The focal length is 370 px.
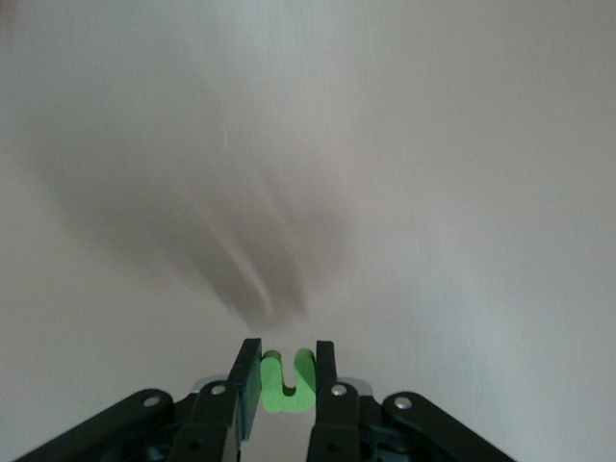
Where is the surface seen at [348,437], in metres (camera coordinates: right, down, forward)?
(0.009, 0.048, 0.089)

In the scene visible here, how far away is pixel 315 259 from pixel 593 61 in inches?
6.03

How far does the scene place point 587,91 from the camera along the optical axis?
0.546 ft

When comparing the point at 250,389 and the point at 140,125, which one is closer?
the point at 250,389

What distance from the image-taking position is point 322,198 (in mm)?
179

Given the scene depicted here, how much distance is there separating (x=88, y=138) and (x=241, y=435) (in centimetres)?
14.9

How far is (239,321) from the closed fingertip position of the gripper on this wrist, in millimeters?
44

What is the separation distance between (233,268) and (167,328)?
1.97 inches

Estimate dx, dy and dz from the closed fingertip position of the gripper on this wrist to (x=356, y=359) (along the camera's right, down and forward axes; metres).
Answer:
(0.035, 0.004, 0.034)

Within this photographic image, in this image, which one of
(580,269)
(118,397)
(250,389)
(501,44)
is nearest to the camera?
(250,389)

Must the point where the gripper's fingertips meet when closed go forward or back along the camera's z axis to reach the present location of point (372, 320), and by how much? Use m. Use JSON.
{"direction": "forward", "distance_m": 0.029}

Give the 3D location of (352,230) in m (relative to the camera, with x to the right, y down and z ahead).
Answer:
(0.020, -0.002, 0.183)

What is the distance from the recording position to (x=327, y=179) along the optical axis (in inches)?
6.98

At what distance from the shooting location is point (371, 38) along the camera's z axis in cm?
16.3

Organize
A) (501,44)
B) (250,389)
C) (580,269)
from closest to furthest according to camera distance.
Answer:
(250,389) → (501,44) → (580,269)

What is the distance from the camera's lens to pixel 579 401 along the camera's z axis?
0.202 metres

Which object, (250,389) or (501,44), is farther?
(501,44)

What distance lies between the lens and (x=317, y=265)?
7.36 inches

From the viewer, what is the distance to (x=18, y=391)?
8.16 inches

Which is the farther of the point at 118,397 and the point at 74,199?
the point at 118,397

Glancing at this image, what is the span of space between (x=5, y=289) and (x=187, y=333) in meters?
0.097

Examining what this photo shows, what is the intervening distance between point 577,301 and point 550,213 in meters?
0.050

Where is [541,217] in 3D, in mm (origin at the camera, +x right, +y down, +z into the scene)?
(112, -9, 179)

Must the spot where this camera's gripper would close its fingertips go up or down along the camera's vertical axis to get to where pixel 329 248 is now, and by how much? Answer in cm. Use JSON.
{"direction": "up", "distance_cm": 5.5}

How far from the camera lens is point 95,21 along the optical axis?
164 millimetres

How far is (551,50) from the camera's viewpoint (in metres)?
0.163

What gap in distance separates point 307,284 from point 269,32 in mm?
118
